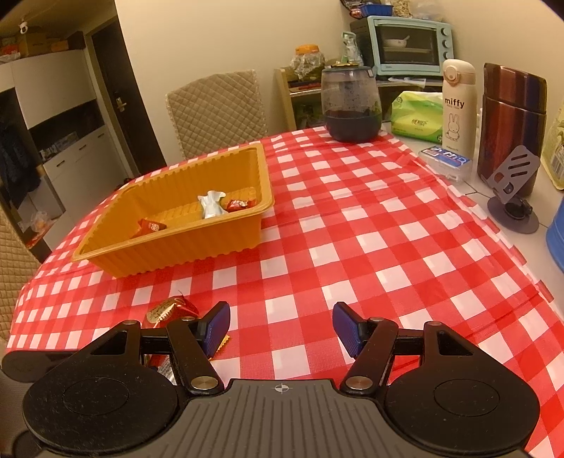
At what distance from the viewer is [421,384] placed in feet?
0.17

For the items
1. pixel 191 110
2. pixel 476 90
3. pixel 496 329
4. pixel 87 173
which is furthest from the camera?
pixel 87 173

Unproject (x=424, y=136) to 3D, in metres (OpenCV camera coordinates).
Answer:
(0.301, -0.224, 0.462)

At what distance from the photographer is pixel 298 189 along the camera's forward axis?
0.39 metres

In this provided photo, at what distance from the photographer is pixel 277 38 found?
1.03m

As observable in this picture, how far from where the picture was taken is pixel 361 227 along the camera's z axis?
0.967ft

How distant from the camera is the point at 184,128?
3.497ft

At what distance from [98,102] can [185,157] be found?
233.7 cm

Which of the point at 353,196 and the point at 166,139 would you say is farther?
the point at 166,139

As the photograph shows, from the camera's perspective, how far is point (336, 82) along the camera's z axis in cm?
43.5

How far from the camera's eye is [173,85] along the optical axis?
1.12 meters

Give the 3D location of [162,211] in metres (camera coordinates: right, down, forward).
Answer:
(-0.211, -0.056, 0.431)

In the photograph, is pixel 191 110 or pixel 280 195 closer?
pixel 280 195

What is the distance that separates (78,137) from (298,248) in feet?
9.87

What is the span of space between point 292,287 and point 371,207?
0.15 m

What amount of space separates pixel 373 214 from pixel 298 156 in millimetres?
234

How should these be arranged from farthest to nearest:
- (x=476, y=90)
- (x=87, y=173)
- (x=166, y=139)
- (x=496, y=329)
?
(x=87, y=173) > (x=166, y=139) > (x=476, y=90) > (x=496, y=329)

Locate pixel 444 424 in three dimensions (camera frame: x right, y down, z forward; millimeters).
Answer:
(34, 38, 37)

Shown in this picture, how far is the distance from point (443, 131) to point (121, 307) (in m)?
0.58

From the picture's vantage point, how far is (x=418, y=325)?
18.9 centimetres

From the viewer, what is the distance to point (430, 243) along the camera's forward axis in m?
0.25

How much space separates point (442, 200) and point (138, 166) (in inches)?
135.68

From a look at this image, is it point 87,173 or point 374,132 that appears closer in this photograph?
point 374,132
